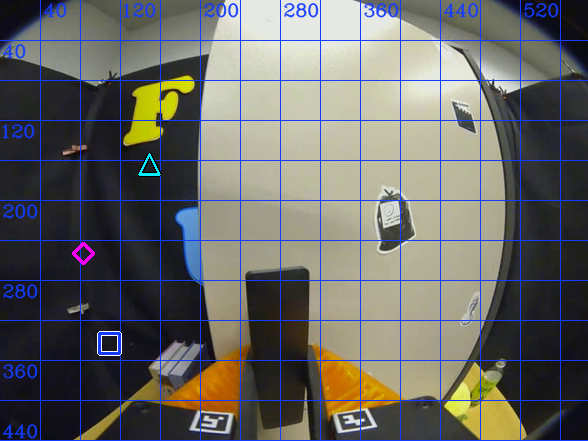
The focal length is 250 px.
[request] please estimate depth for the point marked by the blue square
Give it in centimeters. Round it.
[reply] 70 centimetres
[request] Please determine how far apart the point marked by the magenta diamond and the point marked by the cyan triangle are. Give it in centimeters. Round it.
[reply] 49 centimetres
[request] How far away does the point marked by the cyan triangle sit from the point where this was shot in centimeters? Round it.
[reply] 75 centimetres
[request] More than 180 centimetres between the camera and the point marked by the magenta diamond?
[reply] no
